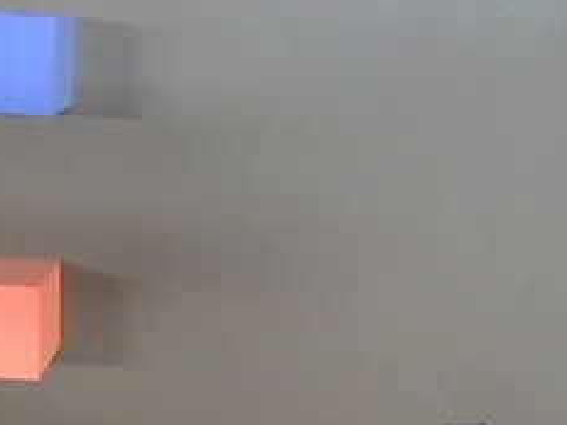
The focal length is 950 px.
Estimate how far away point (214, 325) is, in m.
0.640
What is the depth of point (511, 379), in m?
0.631
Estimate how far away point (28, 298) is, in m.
0.585
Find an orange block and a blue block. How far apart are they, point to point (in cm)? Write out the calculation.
Orange block: pixel (1, 303), depth ≈ 58.6 cm
Blue block: pixel (11, 57), depth ≈ 56.5 cm
Difference in the image plane ≈ 15.1 cm
Depth difference = 58.6 - 56.5 = 2.1 cm
Straight-line distance = √(difference in the image plane² + depth difference²) = √(15.1² + 2.1²) = 15.2 cm
